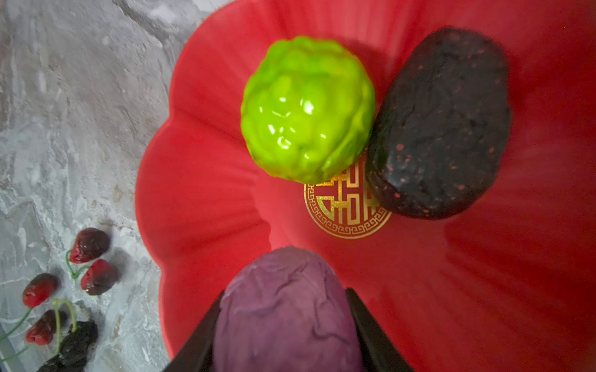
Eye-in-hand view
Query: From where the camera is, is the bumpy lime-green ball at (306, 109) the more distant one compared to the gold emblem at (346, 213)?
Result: No.
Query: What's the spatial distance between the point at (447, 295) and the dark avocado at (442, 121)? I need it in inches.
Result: Approximately 3.7 inches.
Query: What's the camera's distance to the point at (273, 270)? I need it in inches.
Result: Approximately 2.8 inches.
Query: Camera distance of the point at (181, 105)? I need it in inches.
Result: Approximately 5.3 inches.
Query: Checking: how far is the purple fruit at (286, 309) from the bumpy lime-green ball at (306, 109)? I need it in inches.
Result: Approximately 2.7 inches.
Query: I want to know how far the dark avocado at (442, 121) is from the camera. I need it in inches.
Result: Approximately 3.3 inches.
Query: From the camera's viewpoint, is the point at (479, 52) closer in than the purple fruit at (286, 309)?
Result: No.
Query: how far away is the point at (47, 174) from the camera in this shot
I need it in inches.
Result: Approximately 9.5 inches.
